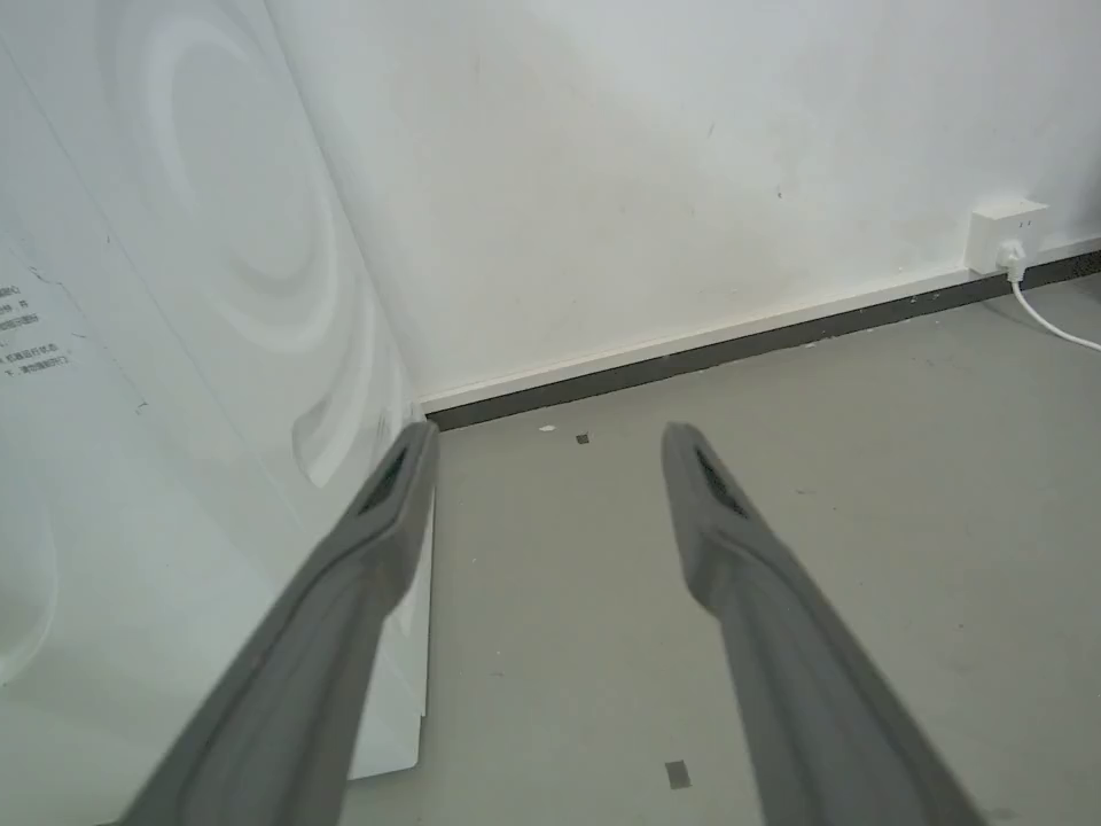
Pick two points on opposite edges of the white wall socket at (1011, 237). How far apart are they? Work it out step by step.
Real size ≈ 10.2 cm
Edges: (969, 231), (1041, 242)
Apparent size = √((1041 − 969)² + (242 − 231)²) = 73 px
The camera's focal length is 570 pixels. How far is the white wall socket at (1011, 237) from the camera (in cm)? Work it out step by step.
Depth = focal length × real size / apparent size = 570 × 10.2 / 73 = 79.6 cm
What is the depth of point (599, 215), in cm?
73.5
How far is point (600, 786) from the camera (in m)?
0.465
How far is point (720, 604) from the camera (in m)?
0.083
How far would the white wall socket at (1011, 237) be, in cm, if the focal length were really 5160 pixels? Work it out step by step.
Depth = focal length × real size / apparent size = 5160 × 10.2 / 73 = 721.0 cm
